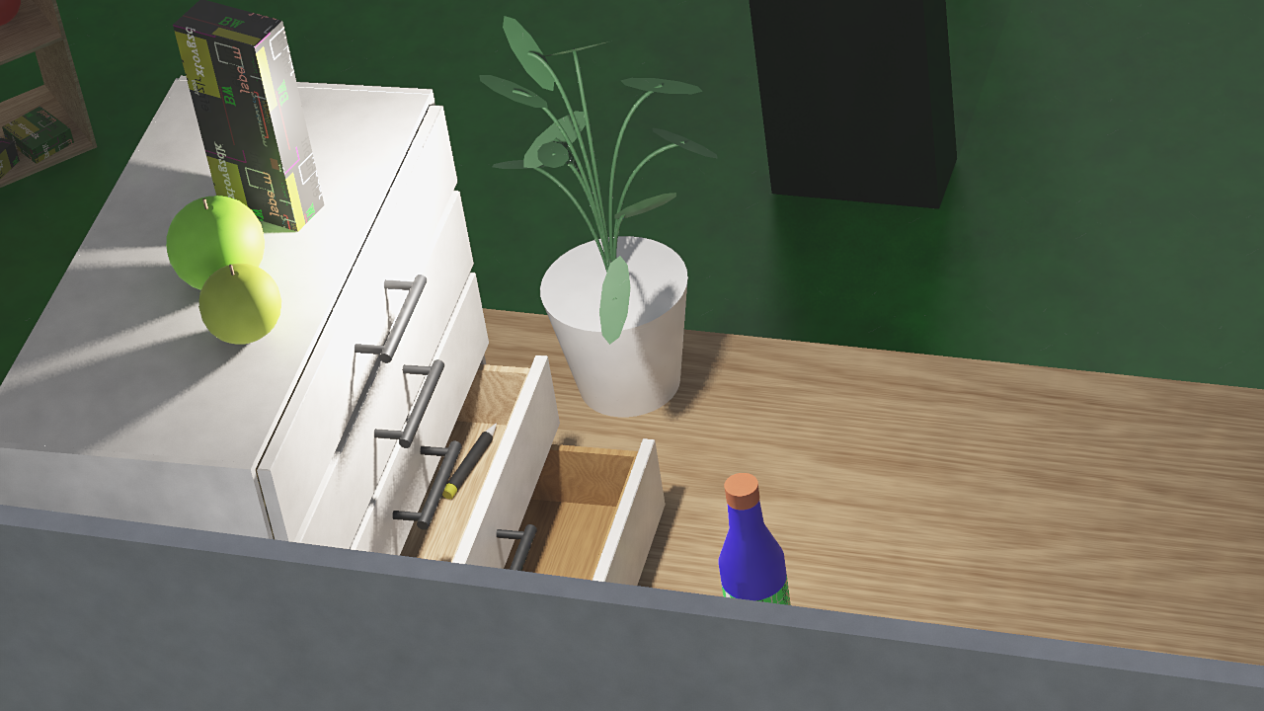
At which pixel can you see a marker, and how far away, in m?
[468, 463], 3.222 m

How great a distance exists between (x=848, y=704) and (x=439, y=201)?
0.836 metres

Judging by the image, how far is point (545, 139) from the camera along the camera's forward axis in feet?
10.924

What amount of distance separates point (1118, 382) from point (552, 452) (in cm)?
57.4

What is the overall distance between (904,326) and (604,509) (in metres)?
1.264

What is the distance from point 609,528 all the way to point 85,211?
1924mm

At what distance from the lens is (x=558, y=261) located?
3415mm

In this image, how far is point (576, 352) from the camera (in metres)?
3.369

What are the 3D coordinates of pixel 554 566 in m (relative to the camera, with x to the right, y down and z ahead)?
(-0.075, 0.203, 3.260)

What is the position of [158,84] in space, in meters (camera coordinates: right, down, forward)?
(-0.719, -0.412, 5.132)

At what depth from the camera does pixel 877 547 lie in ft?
10.630

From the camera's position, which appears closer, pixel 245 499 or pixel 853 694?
pixel 853 694

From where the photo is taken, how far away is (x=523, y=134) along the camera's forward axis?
4.924 m

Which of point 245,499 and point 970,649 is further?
point 245,499

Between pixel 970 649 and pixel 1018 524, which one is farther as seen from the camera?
pixel 1018 524

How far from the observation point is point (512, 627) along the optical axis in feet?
7.985

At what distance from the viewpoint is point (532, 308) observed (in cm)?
462.1

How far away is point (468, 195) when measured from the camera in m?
4.831
